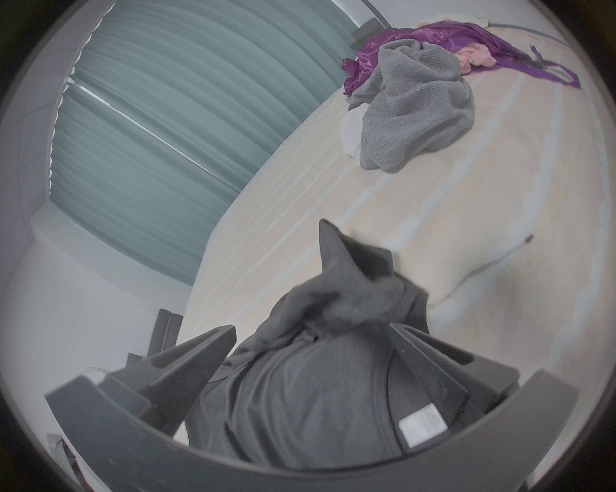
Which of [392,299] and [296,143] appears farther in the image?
[296,143]

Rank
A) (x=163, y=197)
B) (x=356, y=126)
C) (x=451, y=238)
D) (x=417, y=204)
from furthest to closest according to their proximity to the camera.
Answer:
1. (x=163, y=197)
2. (x=356, y=126)
3. (x=417, y=204)
4. (x=451, y=238)

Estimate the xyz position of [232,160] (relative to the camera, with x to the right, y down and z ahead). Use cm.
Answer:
(-61.3, -69.6, 120.1)

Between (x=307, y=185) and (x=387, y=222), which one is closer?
(x=387, y=222)

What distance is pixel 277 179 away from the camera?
517 mm

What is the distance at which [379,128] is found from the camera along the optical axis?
168 mm

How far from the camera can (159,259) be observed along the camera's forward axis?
66.44 inches

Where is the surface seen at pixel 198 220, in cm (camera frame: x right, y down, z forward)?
(-110.9, -25.8, 150.4)

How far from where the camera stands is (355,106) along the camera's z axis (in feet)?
0.892

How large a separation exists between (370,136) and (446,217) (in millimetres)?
138

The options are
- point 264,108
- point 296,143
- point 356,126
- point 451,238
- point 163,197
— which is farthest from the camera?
point 163,197

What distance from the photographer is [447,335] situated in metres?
0.081

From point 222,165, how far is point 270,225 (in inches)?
47.97

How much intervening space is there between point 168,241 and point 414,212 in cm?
222.5

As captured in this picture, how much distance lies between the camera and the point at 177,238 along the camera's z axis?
158.6 cm

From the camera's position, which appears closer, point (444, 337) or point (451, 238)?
point (444, 337)

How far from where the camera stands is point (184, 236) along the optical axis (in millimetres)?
1594

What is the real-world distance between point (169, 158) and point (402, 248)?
1.712m

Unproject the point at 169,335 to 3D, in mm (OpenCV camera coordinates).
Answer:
(-1631, 1071, 1464)

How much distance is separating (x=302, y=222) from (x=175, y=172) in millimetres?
1557

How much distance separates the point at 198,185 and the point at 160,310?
1.598m

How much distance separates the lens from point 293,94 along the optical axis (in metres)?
0.976

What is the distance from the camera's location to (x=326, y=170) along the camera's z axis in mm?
306
